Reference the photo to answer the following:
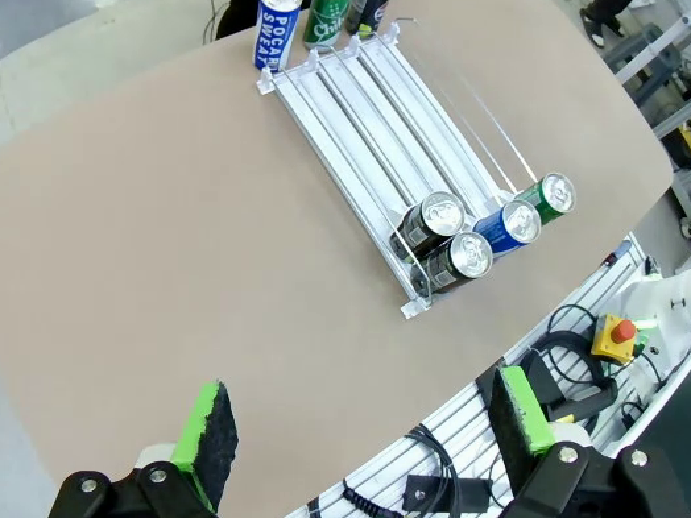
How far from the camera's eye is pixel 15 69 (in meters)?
1.384

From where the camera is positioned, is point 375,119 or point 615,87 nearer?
point 375,119

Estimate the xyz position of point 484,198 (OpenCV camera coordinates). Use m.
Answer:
(0.200, -0.087, 0.665)

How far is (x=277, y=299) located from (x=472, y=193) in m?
0.315

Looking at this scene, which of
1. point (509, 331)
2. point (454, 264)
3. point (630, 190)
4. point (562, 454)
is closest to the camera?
point (562, 454)

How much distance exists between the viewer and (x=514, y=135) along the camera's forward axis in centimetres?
72.4

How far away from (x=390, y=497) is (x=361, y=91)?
2.020ft

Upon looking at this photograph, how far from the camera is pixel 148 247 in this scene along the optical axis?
541 mm

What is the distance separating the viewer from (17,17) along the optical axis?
1434 mm

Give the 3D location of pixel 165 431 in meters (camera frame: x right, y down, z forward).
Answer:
(-0.203, 0.198, 0.494)

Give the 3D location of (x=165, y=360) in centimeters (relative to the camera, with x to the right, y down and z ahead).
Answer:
(-20.6, 11.7, 51.5)

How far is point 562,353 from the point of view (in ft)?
2.676

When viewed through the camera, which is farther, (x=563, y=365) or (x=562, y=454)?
(x=563, y=365)

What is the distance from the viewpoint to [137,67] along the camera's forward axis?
1.519 meters

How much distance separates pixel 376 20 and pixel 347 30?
0.052 m

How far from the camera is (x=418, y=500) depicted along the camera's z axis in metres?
0.672

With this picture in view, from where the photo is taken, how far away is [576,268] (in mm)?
692

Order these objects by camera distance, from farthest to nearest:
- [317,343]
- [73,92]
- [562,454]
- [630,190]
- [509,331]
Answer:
[73,92]
[630,190]
[509,331]
[317,343]
[562,454]

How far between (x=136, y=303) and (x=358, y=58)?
1.541ft

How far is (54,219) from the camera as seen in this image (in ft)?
1.696

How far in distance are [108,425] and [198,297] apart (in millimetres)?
187

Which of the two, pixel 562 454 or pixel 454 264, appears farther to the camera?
pixel 454 264

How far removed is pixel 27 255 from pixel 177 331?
21.8 centimetres
